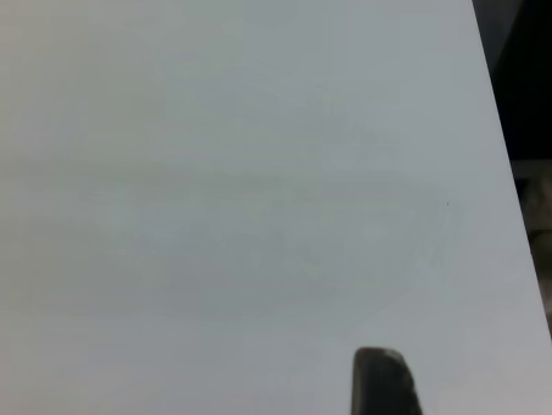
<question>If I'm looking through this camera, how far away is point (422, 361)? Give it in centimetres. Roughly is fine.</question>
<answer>~46 cm</answer>
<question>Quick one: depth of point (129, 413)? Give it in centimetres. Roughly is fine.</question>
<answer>~42 cm</answer>
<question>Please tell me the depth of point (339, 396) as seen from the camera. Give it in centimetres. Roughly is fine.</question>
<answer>~45 cm</answer>
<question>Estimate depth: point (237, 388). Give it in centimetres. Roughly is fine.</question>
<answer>~44 cm</answer>
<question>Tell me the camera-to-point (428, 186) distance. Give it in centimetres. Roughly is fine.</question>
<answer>~53 cm</answer>
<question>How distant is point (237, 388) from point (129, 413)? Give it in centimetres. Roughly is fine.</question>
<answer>~6 cm</answer>
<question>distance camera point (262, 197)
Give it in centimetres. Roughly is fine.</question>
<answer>~50 cm</answer>
